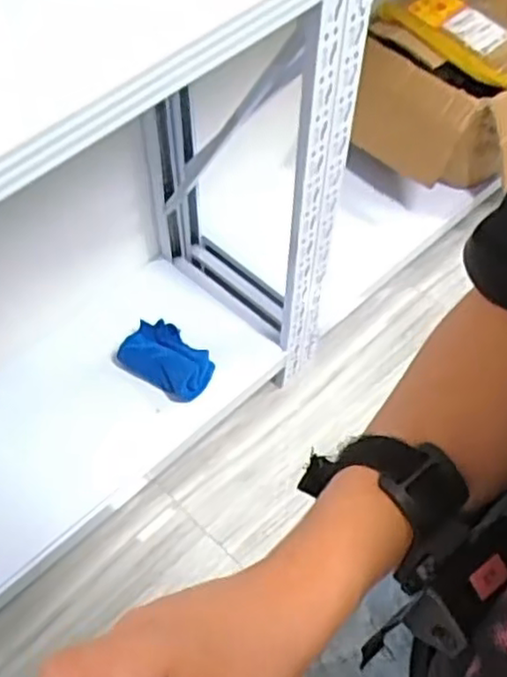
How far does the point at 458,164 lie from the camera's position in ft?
5.518

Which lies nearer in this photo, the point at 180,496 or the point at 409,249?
the point at 180,496

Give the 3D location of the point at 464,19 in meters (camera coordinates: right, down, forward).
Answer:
(0.444, -0.671, 1.635)

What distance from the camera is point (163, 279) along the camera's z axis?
1.549m

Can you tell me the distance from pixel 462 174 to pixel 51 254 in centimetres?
94.9

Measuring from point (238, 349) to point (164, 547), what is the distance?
0.434 m

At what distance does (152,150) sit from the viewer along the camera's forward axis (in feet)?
4.583

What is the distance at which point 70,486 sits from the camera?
4.939 ft

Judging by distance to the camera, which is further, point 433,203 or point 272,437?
point 433,203

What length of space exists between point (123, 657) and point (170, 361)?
44.51 inches

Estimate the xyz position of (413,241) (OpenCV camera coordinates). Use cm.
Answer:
(37.0, -21.8, 171.1)

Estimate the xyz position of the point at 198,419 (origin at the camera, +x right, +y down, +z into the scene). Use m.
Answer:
(-0.120, 0.178, 1.523)

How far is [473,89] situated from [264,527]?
3.335 ft

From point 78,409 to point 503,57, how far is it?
1181 mm

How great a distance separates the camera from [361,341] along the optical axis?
166.6 cm

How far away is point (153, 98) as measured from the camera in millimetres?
785

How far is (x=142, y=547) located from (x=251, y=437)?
33.3cm

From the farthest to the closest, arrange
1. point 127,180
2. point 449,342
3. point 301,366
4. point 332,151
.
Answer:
1. point 301,366
2. point 127,180
3. point 332,151
4. point 449,342

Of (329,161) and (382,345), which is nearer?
(329,161)

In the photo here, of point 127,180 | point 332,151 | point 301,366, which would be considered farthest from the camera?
point 301,366

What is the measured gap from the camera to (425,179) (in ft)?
5.508

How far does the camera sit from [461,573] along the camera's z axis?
321 mm

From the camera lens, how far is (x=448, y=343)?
0.363 m
